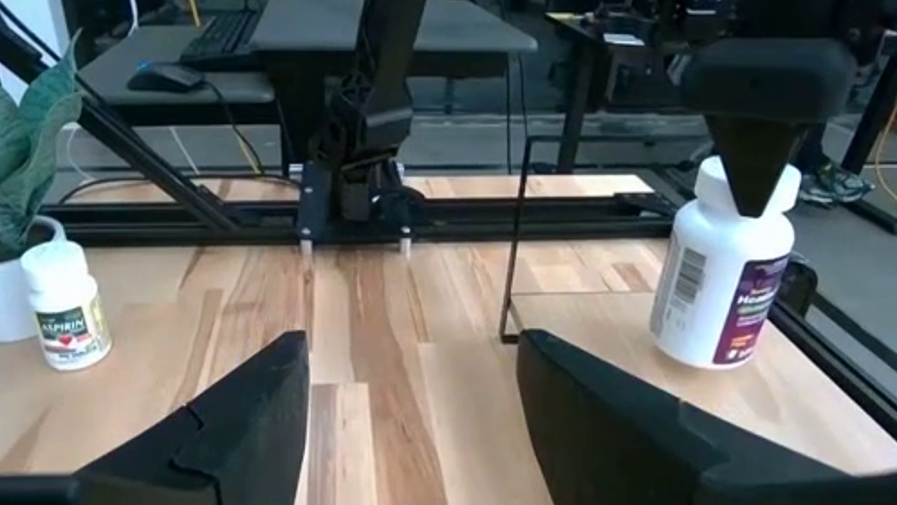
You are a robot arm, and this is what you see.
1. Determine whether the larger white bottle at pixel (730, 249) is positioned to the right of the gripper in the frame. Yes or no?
yes
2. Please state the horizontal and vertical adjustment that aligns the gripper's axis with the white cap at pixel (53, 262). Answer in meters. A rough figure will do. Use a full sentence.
The gripper should go 0.24 meters to the left and 0.10 meters down.
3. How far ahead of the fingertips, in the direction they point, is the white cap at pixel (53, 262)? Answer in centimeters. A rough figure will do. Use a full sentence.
The along-axis distance from the fingertips to the white cap at pixel (53, 262) works out to 30 centimeters.
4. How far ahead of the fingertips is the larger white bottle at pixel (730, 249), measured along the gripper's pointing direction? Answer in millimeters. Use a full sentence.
Measured along the approach axis, the fingertips are short of the larger white bottle at pixel (730, 249) by 240 millimeters.
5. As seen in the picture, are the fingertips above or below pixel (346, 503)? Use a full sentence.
The fingertips appear above pixel (346, 503) in the picture.
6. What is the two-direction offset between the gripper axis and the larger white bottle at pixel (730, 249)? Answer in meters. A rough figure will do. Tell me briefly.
Shift 0.21 meters to the right and 0.07 meters down.
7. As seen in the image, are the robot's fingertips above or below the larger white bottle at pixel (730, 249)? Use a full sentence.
The robot's fingertips appear below the larger white bottle at pixel (730, 249) in the image.
